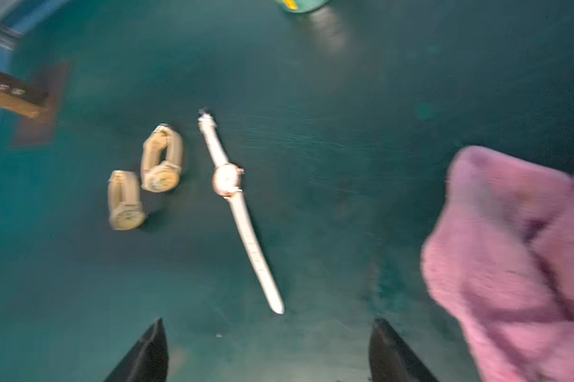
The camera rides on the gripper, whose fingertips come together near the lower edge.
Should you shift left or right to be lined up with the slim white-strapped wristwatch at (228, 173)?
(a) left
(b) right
a

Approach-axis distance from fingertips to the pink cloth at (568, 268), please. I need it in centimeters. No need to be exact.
5 cm

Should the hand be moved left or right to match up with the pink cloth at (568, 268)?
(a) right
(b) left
a

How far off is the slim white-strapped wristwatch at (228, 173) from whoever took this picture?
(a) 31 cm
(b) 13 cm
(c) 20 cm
a

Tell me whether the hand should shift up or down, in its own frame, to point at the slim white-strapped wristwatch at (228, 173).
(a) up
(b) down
b

